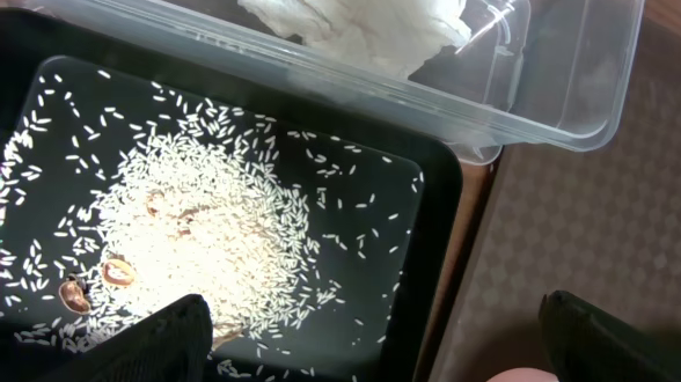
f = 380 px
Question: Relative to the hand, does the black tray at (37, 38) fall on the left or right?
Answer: left

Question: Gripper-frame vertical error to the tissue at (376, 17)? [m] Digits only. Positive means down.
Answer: -0.060

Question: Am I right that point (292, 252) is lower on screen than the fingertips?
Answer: no

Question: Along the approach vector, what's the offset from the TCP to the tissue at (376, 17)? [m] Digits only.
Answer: 0.185

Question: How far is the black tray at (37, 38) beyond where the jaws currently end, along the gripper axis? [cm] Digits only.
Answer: 14.6

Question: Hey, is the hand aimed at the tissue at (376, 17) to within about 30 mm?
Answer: no

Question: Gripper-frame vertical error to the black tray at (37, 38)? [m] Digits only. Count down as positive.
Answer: -0.052

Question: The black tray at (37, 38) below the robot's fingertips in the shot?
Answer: no

